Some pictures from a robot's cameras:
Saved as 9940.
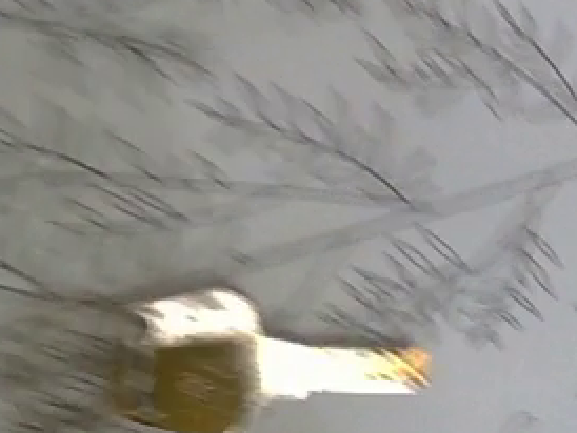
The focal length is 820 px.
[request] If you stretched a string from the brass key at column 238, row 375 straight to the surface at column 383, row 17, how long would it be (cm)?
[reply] 6.3 cm
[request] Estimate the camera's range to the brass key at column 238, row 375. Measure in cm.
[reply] 13.1 cm
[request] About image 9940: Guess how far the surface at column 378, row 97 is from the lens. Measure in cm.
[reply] 13.6 cm
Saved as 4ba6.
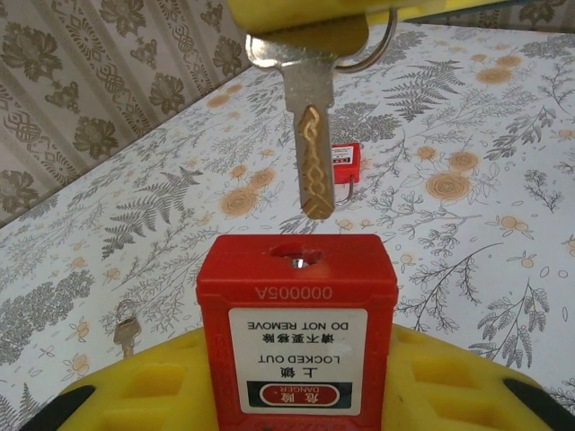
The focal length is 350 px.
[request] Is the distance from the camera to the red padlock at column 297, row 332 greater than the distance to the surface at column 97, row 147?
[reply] No
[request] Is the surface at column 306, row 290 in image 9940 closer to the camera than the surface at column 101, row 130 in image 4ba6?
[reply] Yes
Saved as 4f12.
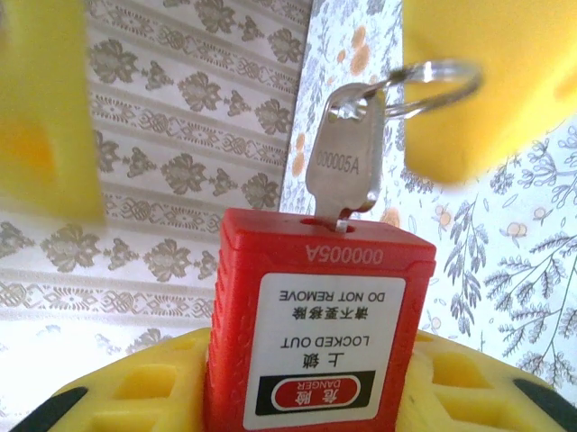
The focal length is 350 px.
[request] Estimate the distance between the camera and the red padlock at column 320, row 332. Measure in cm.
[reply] 6.2 cm
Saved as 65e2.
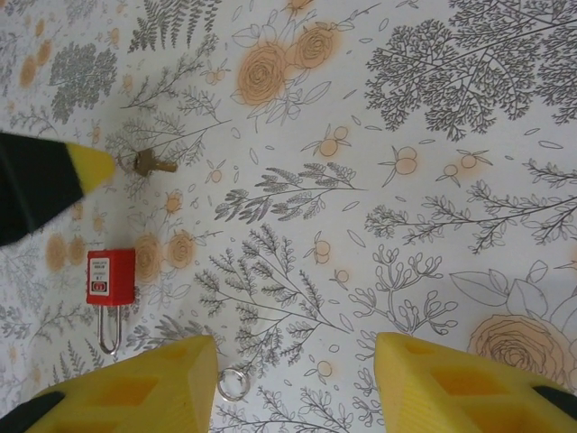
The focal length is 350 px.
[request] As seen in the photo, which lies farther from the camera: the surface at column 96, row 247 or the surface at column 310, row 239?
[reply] The surface at column 96, row 247
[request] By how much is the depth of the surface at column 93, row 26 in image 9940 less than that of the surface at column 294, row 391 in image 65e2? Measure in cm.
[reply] 9.0 cm
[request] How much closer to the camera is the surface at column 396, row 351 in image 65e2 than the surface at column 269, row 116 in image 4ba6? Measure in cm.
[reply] 43.8 cm
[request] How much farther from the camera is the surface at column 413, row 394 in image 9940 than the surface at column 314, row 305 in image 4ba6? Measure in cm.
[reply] 7.4 cm
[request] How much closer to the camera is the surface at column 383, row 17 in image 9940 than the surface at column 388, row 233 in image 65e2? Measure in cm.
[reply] 5.4 cm
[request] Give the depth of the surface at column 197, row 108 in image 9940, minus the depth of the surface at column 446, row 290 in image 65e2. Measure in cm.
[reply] -4.6 cm
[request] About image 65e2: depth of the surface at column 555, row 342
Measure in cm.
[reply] 15.0 cm
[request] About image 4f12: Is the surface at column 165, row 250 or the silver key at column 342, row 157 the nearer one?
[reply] The silver key at column 342, row 157
